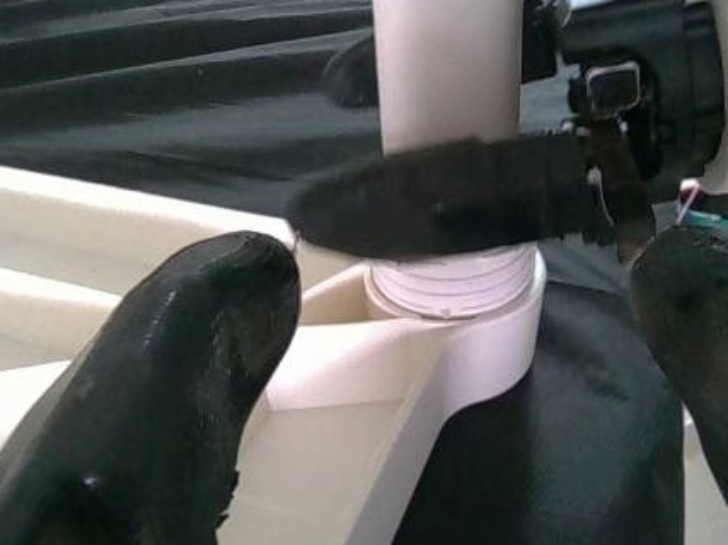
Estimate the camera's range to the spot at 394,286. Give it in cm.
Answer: It's 19.2cm away.
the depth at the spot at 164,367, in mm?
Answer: Estimated at 67mm.
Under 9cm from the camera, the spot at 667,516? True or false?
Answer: False.
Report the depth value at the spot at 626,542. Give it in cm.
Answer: About 17.5cm.
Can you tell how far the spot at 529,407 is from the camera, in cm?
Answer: Somewhere near 21.0cm.
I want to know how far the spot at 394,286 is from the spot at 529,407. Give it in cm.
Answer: That's roughly 5.8cm.
